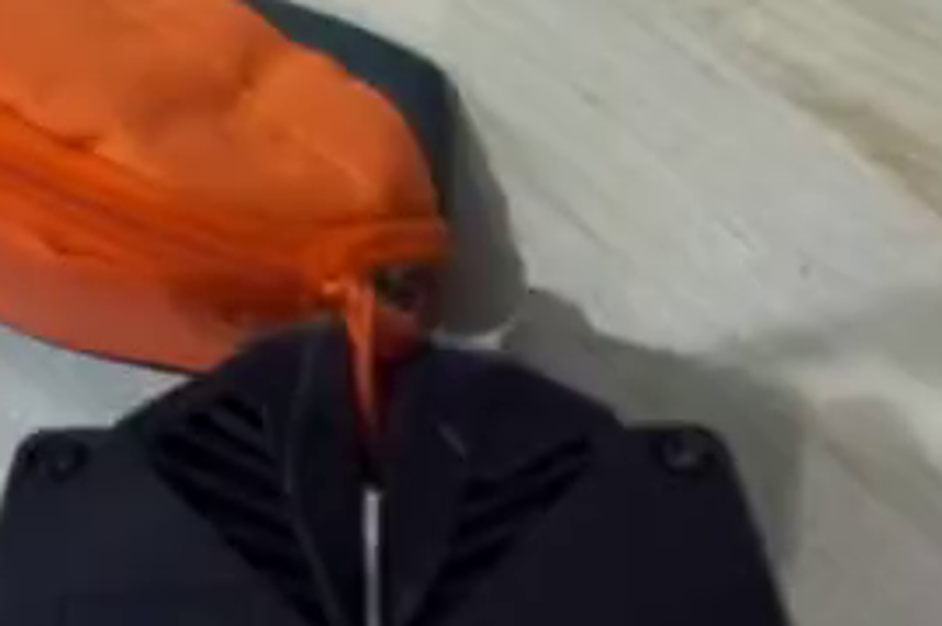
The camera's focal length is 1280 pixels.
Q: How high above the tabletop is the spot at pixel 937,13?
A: 0.000 m
